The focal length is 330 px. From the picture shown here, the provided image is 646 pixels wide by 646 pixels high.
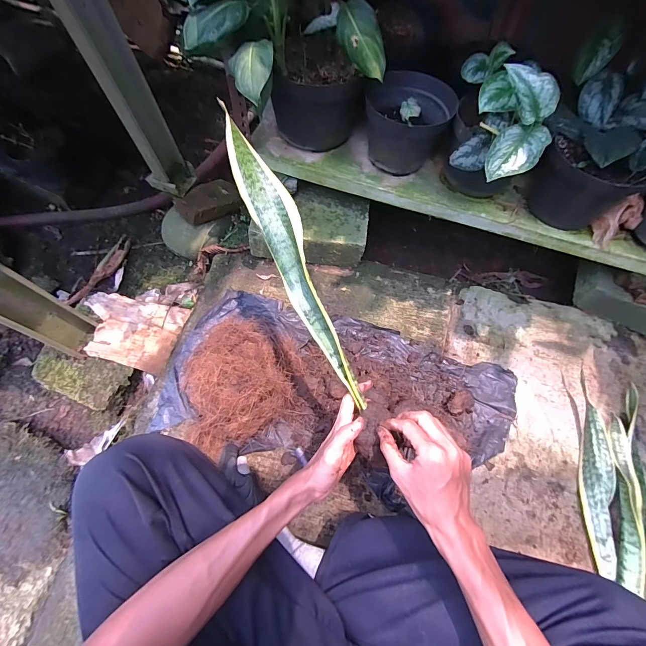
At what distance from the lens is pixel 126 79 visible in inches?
23.27

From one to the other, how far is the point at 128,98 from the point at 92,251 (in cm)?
44.6

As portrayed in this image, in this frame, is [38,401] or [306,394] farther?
[38,401]

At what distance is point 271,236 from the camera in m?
0.41

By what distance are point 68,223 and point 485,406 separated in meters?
1.14

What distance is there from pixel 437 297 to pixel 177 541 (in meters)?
0.65

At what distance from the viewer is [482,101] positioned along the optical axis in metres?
0.48

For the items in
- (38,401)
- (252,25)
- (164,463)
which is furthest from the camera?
(38,401)

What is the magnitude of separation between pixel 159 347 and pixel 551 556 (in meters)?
0.81

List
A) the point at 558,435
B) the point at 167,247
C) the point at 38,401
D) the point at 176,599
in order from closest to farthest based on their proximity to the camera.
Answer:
the point at 176,599 → the point at 558,435 → the point at 38,401 → the point at 167,247

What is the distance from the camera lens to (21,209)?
88.8 cm

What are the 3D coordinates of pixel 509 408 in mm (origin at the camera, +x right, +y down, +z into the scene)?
(359, 165, 628)

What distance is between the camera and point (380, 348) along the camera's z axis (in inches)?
26.91

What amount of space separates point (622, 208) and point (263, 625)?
86.7cm

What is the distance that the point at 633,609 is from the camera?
303 mm

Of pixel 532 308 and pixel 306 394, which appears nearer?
pixel 306 394

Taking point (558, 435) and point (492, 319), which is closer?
point (558, 435)

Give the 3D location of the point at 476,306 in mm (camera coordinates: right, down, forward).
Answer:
(351, -37, 746)

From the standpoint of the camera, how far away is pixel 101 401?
0.64 m

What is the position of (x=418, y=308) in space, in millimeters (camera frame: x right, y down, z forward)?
(215, -33, 732)

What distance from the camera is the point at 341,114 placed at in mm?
628

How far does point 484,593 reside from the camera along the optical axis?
0.992 ft

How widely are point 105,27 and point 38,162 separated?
0.48m
